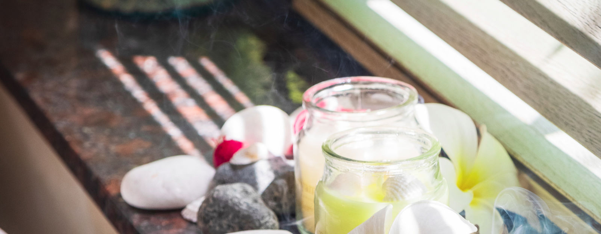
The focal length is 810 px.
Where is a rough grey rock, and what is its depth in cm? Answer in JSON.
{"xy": [252, 173], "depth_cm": 45.5}
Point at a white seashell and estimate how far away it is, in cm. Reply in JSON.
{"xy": [166, 183], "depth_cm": 47.0}
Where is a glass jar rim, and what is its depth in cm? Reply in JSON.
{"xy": [381, 131], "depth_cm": 40.6}
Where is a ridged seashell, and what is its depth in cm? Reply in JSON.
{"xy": [402, 188], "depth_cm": 37.0}
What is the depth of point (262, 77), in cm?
66.6
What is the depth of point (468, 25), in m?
0.414
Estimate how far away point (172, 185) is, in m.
0.470
